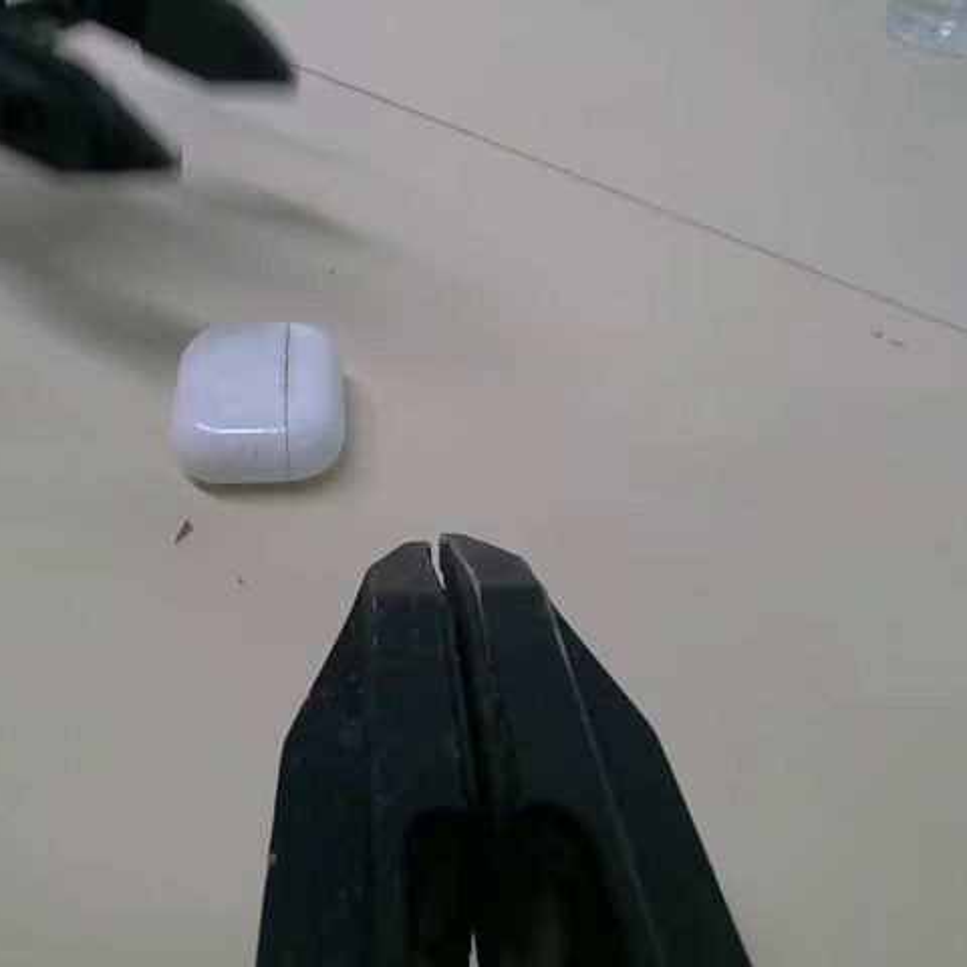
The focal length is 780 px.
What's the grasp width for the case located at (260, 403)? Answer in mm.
~43 millimeters
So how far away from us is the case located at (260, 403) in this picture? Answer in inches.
~7.5 inches
